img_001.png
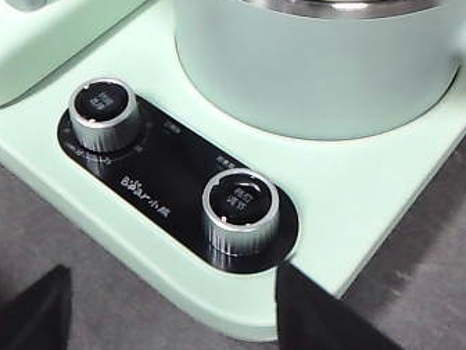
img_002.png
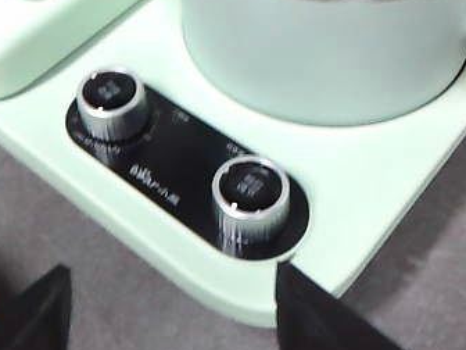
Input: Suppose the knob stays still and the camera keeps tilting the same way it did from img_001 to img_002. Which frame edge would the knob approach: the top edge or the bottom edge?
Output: The top edge.
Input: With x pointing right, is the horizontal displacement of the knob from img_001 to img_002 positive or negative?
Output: Negative.
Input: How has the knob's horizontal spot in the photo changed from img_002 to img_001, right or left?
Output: Right.
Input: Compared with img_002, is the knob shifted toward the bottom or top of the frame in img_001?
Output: Bottom.
